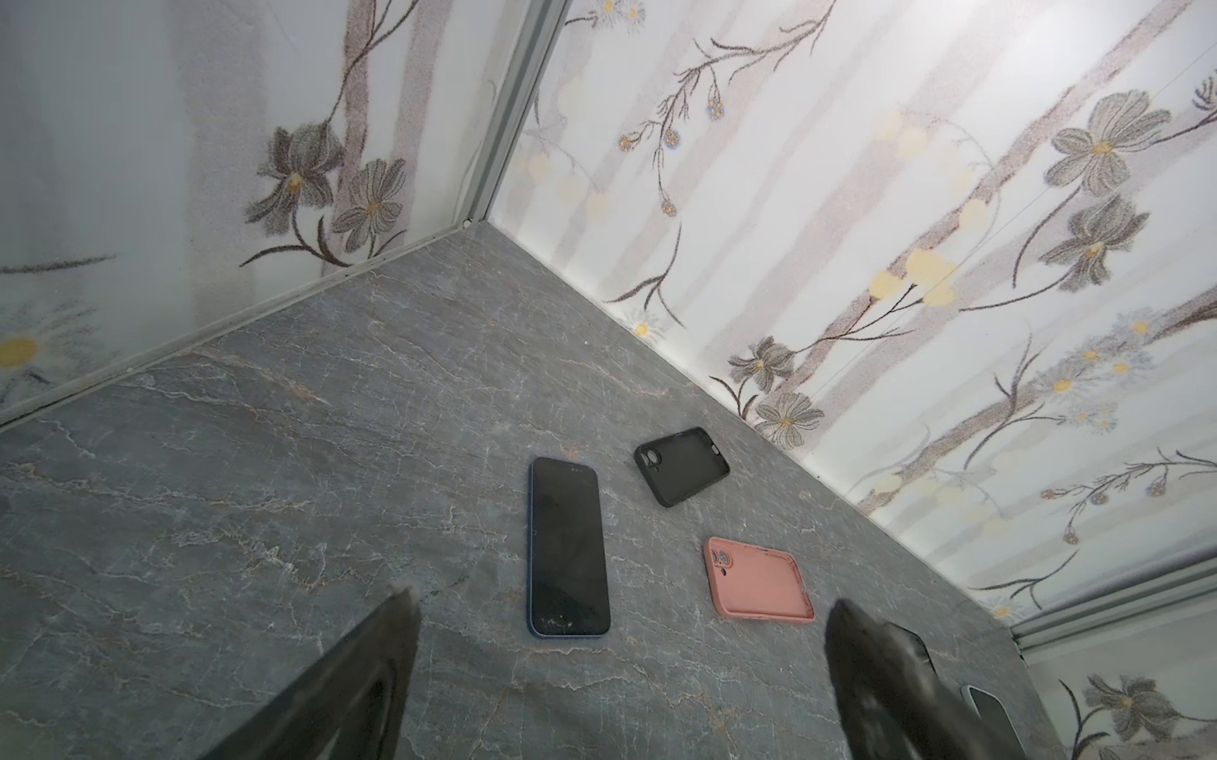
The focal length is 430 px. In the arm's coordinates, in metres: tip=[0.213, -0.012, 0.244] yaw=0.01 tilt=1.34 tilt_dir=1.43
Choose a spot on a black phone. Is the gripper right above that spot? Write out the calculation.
Black phone: pixel (568, 574)
Where the gripper would land: below the picture
Gap right in the picture ≈ 0.100 m
Gap up in the picture ≈ 0.123 m
Picture right, in the arm's axes = (cos(yaw), sin(yaw)) = (cos(0.01), sin(0.01)) = (1.000, 0.010)
Picture up, in the arm's axes = (-sin(yaw), cos(yaw)) = (-0.010, 1.000)
Move = gap right × picture right + gap up × picture up = 0.100 × (1.000, 0.010) + 0.123 × (-0.010, 1.000) = (0.099, 0.124) m
New position = tip + move = (0.213, -0.012) + (0.099, 0.124) = (0.312, 0.112) m
Distance to move = √(0.099² + 0.124²) = 0.159 m
Lined up (within 0.02 m)? 0.159 ≥ 0.02, so no
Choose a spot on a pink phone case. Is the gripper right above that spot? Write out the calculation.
Pink phone case: pixel (754, 576)
Where the gripper would land: below the picture
Gap right in the picture ≈ 0.334 m
Gap up in the picture ≈ 0.176 m
Picture right, in the arm's axes = (cos(yaw), sin(yaw)) = (cos(0.01), sin(0.01)) = (1.000, 0.010)
Picture up, in the arm's axes = (-sin(yaw), cos(yaw)) = (-0.010, 1.000)
Move = gap right × picture right + gap up × picture up = 0.334 × (1.000, 0.010) + 0.176 × (-0.010, 1.000) = (0.332, 0.179) m
New position = tip + move = (0.213, -0.012) + (0.332, 0.179) = (0.545, 0.167) m
Distance to move = √(0.332² + 0.179²) = 0.377 m
Lined up (within 0.02 m)? 0.377 ≥ 0.02, so no
